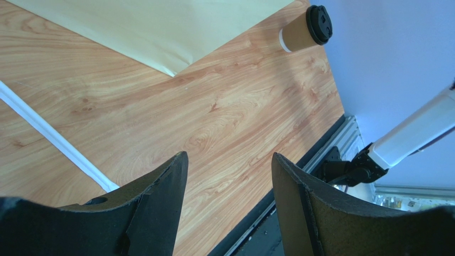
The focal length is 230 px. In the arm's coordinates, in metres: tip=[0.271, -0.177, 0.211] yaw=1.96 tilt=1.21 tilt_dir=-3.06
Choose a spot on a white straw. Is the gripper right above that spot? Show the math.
White straw: pixel (10, 98)
Going straight down, the gripper lands at: (132, 170)
Gap right in the image ≈ -0.131 m
Gap up in the image ≈ 0.067 m
Image right, in the arm's axes = (cos(yaw), sin(yaw)) = (cos(1.96), sin(1.96)) = (-0.379, 0.925)
Image up, in the arm's axes = (-sin(yaw), cos(yaw)) = (-0.925, -0.379)
Move = gap right × image right + gap up × image up = -0.131 × (-0.379, 0.925) + 0.067 × (-0.925, -0.379) = (-0.012, -0.147) m
Goal = tip + move = (0.271, -0.177) + (-0.012, -0.147) = (0.259, -0.324) m
Length of the move = √((-0.012)² + (-0.147)²) = 0.147 m
Lined up (within 0.02 m)? 0.147 ≥ 0.02, so no
